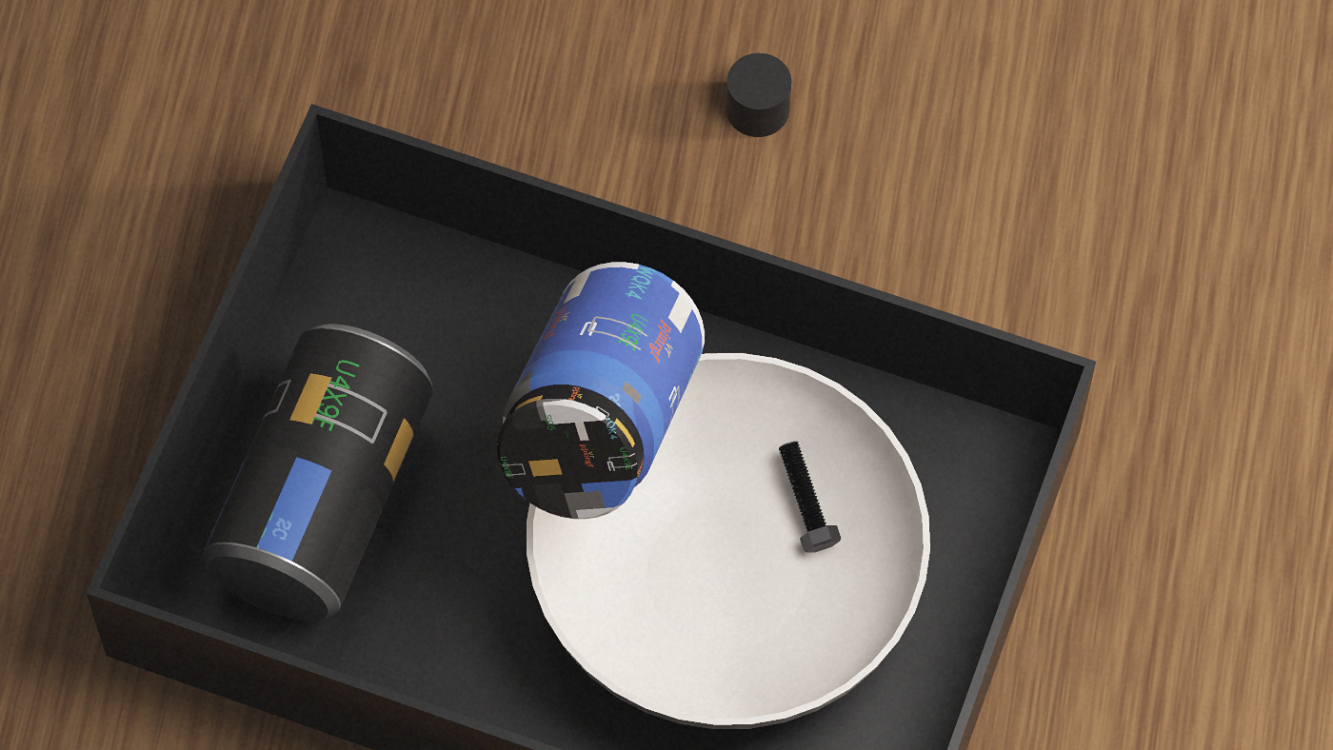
please estimate depth for the surface at 654,144
Round it. 2.0 m
how far away is the can seen at 318,472 from the bowl seen at 732,561
Round it. 0.2 m
Give me the depth of the jar seen at 600,390. Round it. 1.8 m
Guess how far the can seen at 318,472 is from the lens. Round it. 1.8 m
Give the depth of the bowl seen at 732,561 relative to the camera. Round it. 1.9 m
Length of the straight line joining the cap seen at 758,94 and the surface at 727,265? Round it. 0.1 m
From this vantage point, how far off is the cap seen at 758,94? Round it. 2.0 m
Estimate depth: the surface at 759,366. Round it. 1.9 m
